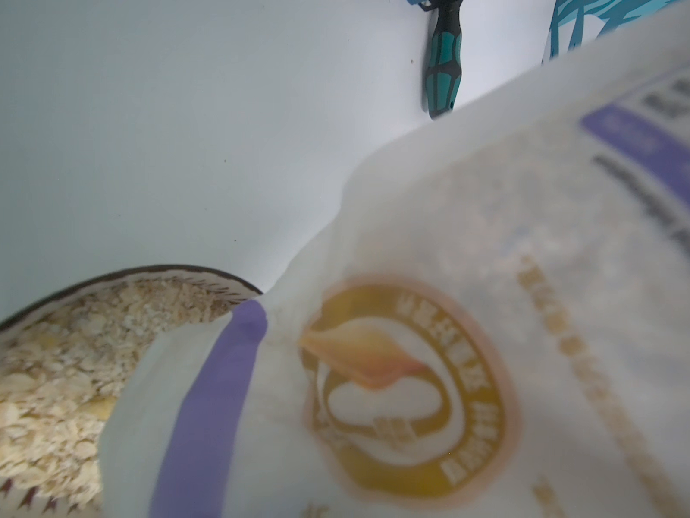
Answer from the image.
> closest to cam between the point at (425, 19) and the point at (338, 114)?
point at (338, 114)
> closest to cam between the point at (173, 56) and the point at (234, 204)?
point at (173, 56)
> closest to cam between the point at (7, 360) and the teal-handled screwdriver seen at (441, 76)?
point at (7, 360)
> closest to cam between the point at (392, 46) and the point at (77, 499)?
point at (77, 499)
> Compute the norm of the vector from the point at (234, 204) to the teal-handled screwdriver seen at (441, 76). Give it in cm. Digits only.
21.1
